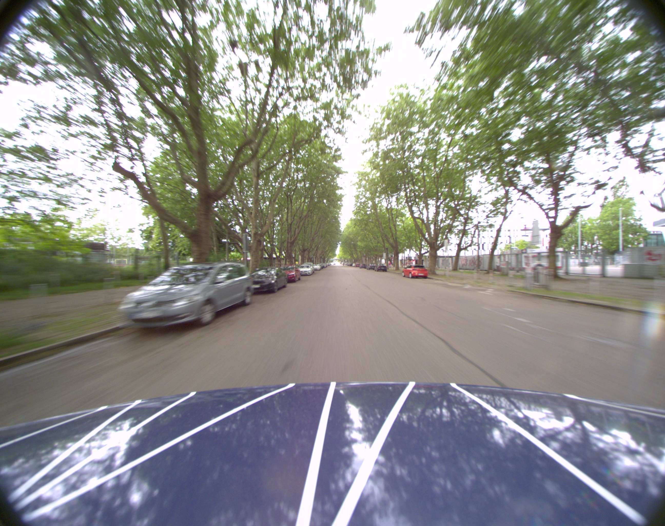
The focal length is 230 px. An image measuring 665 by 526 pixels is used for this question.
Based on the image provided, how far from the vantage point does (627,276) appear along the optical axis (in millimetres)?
19733

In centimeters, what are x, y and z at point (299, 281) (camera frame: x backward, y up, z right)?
(-2222, -147, -332)

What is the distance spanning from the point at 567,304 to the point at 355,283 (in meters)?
11.9

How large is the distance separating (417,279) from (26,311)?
24.5 meters

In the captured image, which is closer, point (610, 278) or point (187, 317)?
point (187, 317)

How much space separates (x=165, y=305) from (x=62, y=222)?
2434 cm

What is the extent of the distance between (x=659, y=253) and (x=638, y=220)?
2815 inches

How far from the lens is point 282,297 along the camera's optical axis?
11.9 m

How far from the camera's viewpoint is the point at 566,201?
23036 millimetres

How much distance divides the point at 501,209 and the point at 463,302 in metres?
26.1

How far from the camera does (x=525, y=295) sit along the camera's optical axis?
1186 cm

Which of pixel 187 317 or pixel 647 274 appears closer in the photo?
pixel 187 317

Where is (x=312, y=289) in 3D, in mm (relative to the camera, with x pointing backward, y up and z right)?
(-14796, -1514, -1381)

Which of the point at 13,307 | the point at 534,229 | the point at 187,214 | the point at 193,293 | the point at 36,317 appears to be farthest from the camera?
the point at 187,214

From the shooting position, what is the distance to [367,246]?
71113 millimetres

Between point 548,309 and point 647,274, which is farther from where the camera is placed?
point 647,274

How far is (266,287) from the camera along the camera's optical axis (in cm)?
1229

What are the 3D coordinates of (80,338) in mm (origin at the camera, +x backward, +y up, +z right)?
(-5283, -1645, -5726)

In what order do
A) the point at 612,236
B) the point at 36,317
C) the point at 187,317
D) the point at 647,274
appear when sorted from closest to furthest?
the point at 187,317 < the point at 36,317 < the point at 647,274 < the point at 612,236

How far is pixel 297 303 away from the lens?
977 cm

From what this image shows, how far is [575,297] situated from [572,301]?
164 centimetres

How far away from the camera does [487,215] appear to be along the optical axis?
34.1 m

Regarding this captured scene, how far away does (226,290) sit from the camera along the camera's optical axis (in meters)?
7.32
